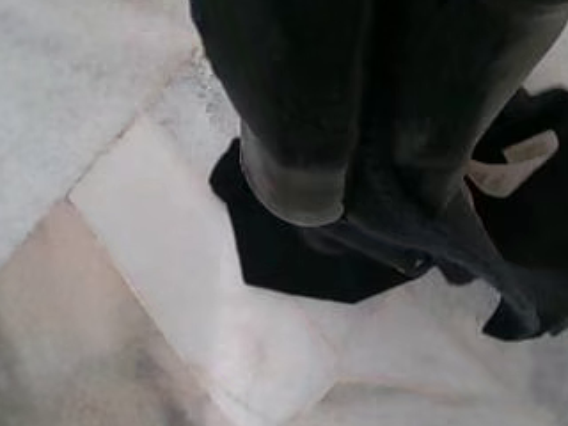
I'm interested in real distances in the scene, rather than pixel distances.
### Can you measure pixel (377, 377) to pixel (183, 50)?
In the real scene, pixel (377, 377) and pixel (183, 50) are separated by 33.1 cm, point to point.

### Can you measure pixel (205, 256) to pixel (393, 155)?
In the real scene, pixel (205, 256) and pixel (393, 155) are separated by 56.8 cm, point to point.

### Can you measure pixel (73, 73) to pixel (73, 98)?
In the real scene, pixel (73, 73) and pixel (73, 98) are separated by 2.2 cm, point to point.

